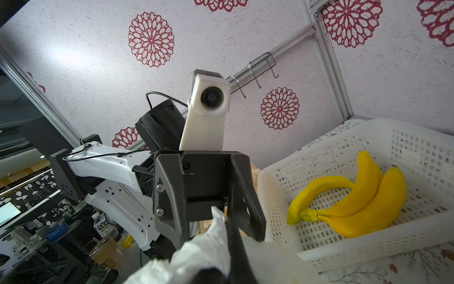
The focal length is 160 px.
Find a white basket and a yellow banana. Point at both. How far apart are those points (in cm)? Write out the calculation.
White basket: pixel (402, 144), depth ≈ 34.5 cm
Yellow banana: pixel (372, 219), depth ≈ 28.1 cm
Gap in the image plane ≈ 17.5 cm
Depth gap = 34.5 - 28.1 = 6.4 cm
Total distance = √(gap in the image plane² + depth gap²) = √(17.5² + 6.4²) = 18.6 cm
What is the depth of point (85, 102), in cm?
63.8
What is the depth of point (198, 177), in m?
0.155
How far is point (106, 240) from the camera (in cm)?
71.7
